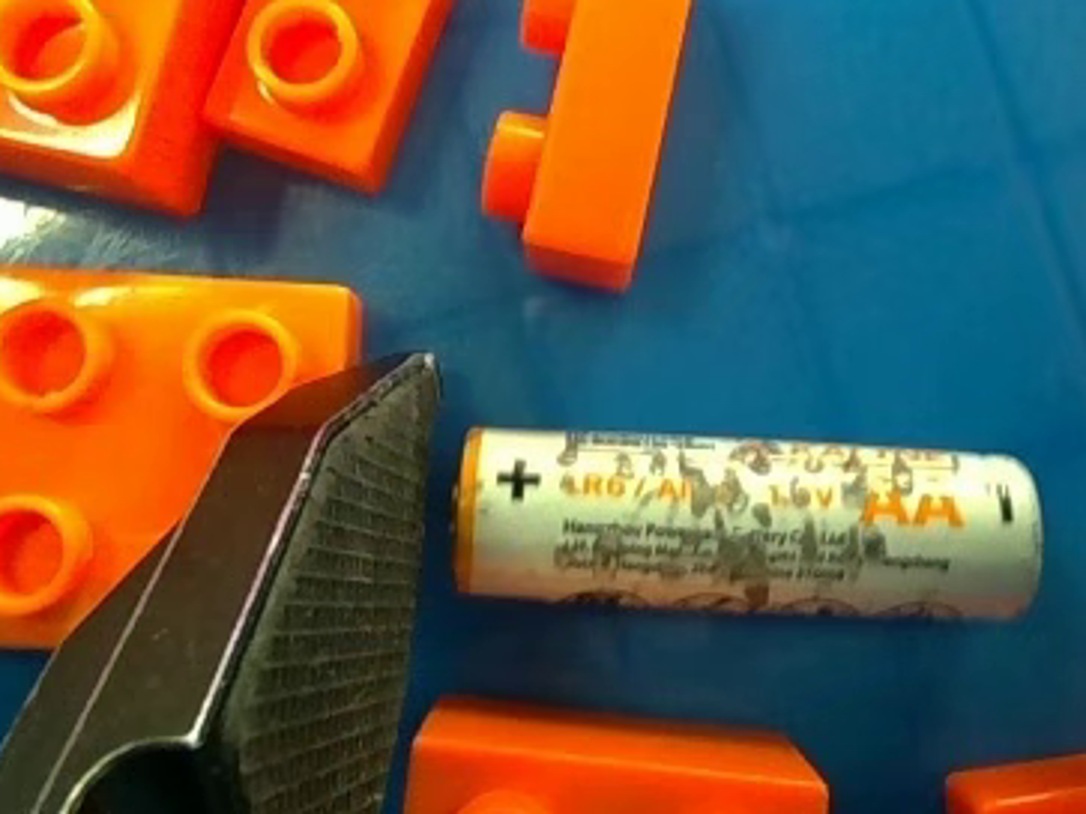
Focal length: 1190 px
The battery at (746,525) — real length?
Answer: Around 1.9in
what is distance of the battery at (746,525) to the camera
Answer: Around 3.8in
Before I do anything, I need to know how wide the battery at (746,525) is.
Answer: Around 0.6in
